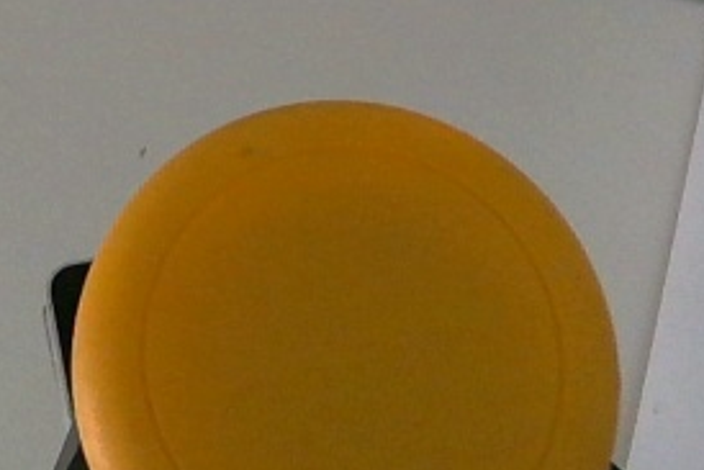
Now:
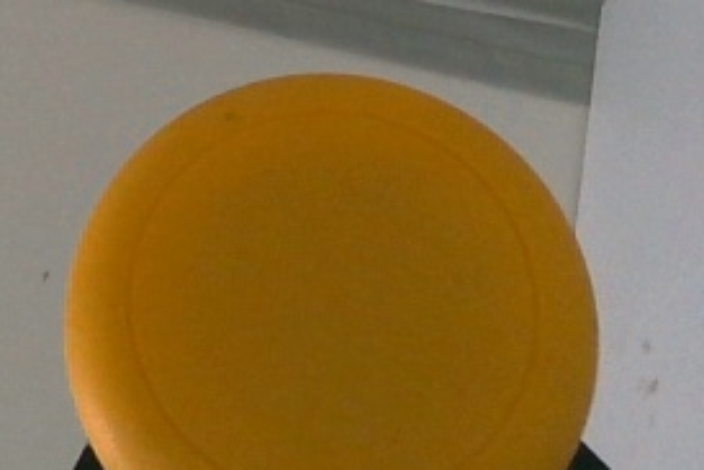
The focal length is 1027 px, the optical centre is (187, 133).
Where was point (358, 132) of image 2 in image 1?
moved
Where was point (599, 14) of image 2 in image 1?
out of view
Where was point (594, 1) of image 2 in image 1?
out of view
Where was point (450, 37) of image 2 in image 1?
out of view
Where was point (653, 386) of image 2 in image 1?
out of view
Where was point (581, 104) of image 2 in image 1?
out of view
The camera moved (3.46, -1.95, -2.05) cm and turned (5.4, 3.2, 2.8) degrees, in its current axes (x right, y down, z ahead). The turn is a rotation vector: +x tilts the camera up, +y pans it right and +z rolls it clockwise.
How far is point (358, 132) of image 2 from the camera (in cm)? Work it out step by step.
Same point in image 1: it moved, so can't triangulate
Depth ≈ 7.5 cm
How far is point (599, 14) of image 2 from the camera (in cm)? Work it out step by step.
Same point in image 1: out of view, so can't triangulate
Depth ≈ 86.6 cm
